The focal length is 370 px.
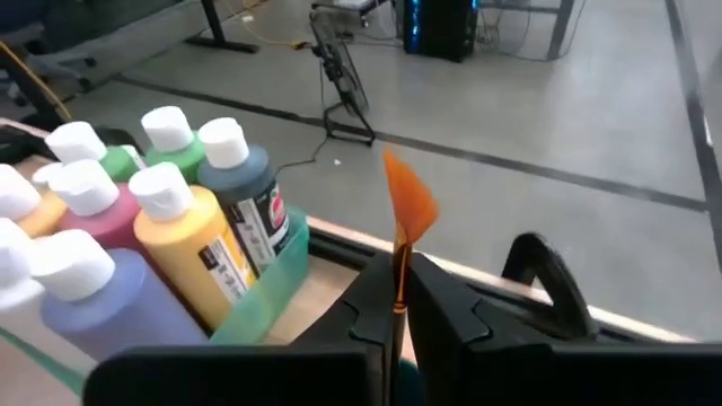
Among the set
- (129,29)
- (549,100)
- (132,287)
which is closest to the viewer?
(132,287)

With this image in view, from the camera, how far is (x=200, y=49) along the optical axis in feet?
9.768

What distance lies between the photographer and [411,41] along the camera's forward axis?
261.3cm

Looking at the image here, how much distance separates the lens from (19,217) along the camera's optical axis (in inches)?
8.64

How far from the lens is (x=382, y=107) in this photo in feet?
7.105

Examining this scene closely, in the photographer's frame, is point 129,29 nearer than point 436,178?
No

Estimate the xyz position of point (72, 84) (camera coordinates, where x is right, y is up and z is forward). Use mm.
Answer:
(-2124, 851, 2591)

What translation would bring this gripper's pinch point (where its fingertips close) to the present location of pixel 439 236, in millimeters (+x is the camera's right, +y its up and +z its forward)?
(268, -114, 1346)

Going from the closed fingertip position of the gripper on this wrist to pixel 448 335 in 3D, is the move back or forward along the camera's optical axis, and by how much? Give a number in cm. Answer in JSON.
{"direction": "back", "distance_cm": 4.5}

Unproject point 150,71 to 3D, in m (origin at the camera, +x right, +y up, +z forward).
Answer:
(-1.644, 0.987, 2.725)

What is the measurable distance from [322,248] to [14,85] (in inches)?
131.98

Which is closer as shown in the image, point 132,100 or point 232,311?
point 232,311

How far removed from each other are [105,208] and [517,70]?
8.556 feet

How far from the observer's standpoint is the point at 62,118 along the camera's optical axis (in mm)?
2070

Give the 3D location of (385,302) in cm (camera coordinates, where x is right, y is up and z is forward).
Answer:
(0.3, -2.0, 7.3)

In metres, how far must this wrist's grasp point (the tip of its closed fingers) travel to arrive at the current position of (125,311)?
0.154

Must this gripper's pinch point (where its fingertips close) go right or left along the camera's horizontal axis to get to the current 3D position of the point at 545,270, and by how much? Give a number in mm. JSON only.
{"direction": "right", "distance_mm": 134}

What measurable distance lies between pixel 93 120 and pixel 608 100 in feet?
10.208

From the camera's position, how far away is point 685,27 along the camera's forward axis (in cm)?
270.2

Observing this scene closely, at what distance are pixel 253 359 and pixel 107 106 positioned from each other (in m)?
2.974

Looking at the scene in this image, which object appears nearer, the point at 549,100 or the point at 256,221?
the point at 256,221

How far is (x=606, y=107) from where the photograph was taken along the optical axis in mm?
2030

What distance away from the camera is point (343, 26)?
9.938 feet

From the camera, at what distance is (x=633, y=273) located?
1.280 meters

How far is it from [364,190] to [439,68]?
1.278 m

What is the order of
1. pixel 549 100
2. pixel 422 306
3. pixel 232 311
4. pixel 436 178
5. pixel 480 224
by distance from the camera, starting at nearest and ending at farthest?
pixel 422 306 < pixel 232 311 < pixel 480 224 < pixel 436 178 < pixel 549 100

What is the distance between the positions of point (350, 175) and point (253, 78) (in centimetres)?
128.3
